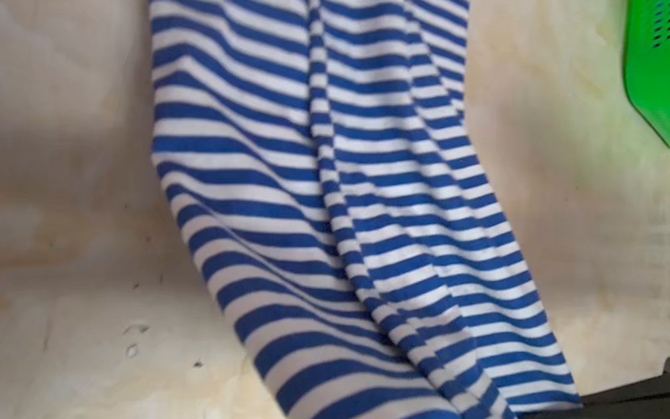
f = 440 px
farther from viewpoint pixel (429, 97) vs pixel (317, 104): pixel (429, 97)
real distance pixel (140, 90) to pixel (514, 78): 234 millimeters
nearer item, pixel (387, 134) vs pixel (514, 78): pixel (387, 134)
